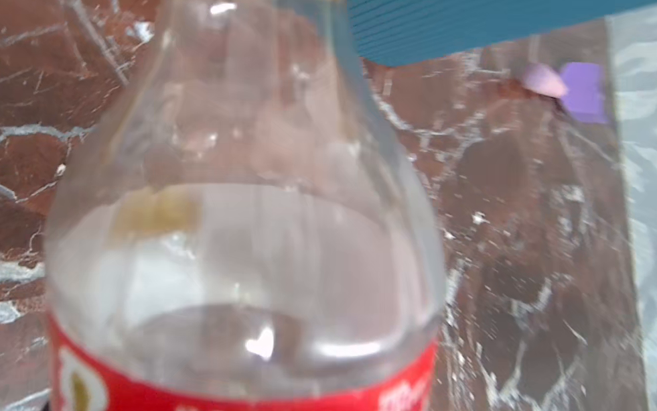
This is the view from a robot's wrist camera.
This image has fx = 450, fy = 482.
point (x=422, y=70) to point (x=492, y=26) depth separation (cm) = 11.1
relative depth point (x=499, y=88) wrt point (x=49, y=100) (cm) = 31.9
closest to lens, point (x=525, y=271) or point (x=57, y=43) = point (x=57, y=43)
